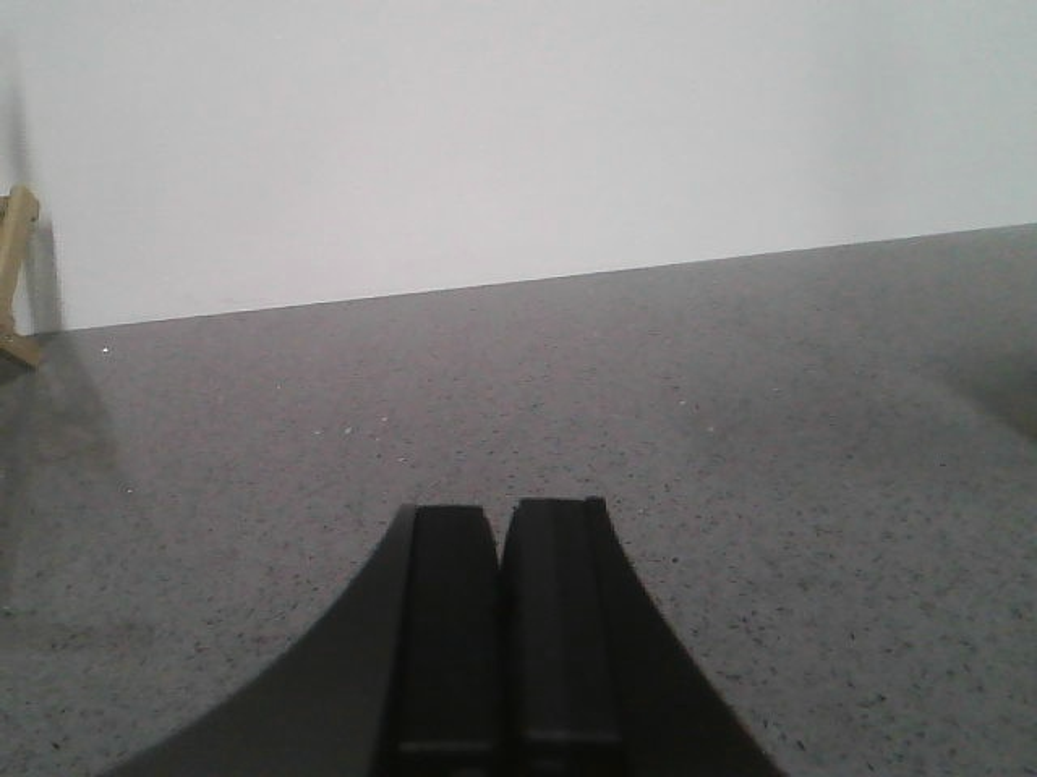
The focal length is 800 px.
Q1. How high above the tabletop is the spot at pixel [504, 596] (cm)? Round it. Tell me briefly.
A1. Its height is 14 centimeters.

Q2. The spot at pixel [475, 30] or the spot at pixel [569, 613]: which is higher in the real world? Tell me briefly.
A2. The spot at pixel [475, 30] is higher.

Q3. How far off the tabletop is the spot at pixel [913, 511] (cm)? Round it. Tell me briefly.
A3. Its height is 0 centimeters.

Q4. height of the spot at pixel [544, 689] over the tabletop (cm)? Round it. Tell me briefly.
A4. It's 14 centimeters up.

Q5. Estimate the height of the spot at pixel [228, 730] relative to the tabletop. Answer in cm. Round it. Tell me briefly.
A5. It's 14 centimeters up.

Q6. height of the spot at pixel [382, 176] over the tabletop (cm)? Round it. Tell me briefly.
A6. It's 10 centimeters up.

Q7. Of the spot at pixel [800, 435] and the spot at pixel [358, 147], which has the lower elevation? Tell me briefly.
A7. It's the spot at pixel [800, 435].

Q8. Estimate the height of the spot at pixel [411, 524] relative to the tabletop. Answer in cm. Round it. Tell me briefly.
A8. It's 14 centimeters up.

